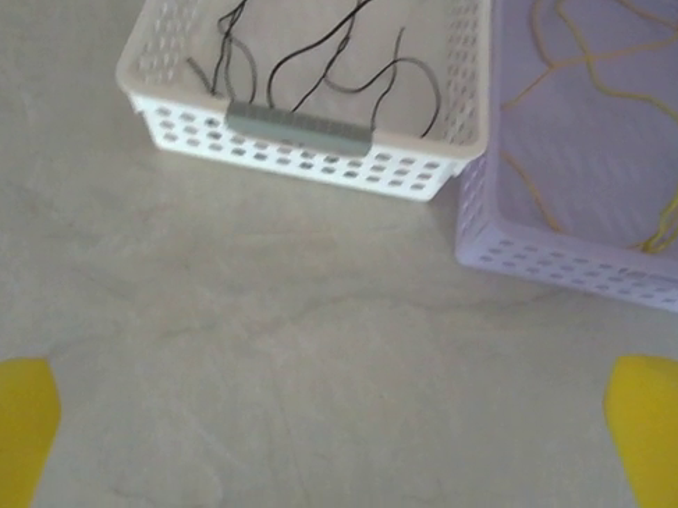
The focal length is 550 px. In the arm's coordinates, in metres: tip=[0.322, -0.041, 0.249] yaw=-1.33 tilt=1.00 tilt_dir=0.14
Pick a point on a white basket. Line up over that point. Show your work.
White basket: pixel (306, 144)
Spot straight below the gripper: (261, 466)
Gap right in the picture ≈ 0.012 m
Gap up in the picture ≈ 0.156 m
Picture right, in the arm's axes = (cos(yaw), sin(yaw)) = (cos(-1.33), sin(-1.33)) = (0.238, -0.971)
Picture up, in the arm's axes = (-sin(yaw), cos(yaw)) = (0.971, 0.238)
Move = gap right × picture right + gap up × picture up = 0.012 × (0.238, -0.971) + 0.156 × (0.971, 0.238) = (0.154, 0.025) m
New position = tip + move = (0.322, -0.041) + (0.154, 0.025) = (0.476, -0.016) m
Length of the move = √(0.154² + 0.025²) = 0.156 m
Lined up to begin with (within 0.02 m)? 0.156 ≥ 0.02, so no
